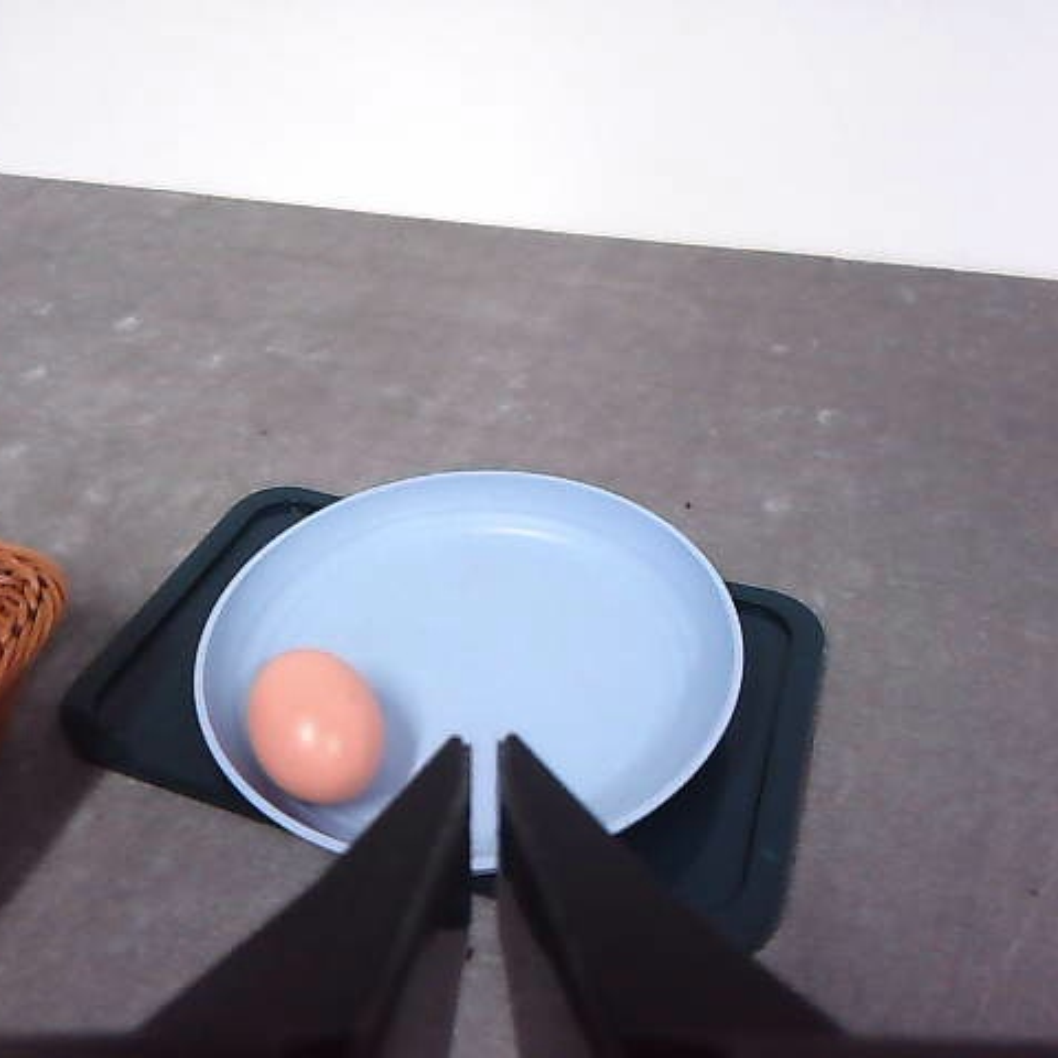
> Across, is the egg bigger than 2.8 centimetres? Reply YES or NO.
YES.
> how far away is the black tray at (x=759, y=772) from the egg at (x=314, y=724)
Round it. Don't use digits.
Fifteen centimetres.
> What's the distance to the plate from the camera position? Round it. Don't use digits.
Forty centimetres.
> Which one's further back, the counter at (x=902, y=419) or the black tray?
The counter.
